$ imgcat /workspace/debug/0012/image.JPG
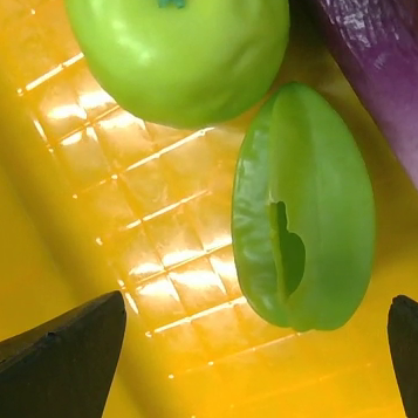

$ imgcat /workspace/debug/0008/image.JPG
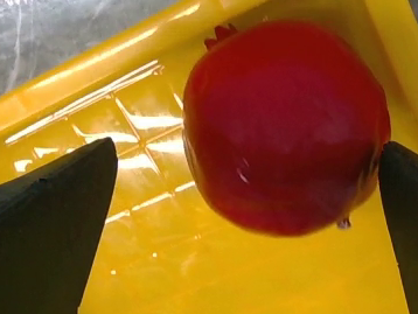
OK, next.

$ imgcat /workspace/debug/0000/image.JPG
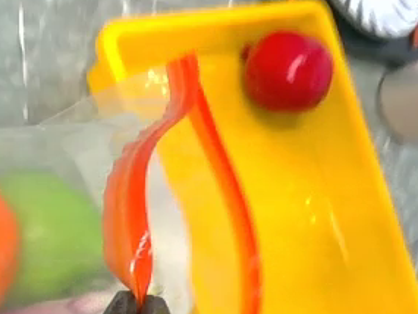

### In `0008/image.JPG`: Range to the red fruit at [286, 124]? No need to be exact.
137 millimeters

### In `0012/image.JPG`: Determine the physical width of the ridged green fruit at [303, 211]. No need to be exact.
53 millimeters

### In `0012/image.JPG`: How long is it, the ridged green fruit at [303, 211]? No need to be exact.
96 millimeters

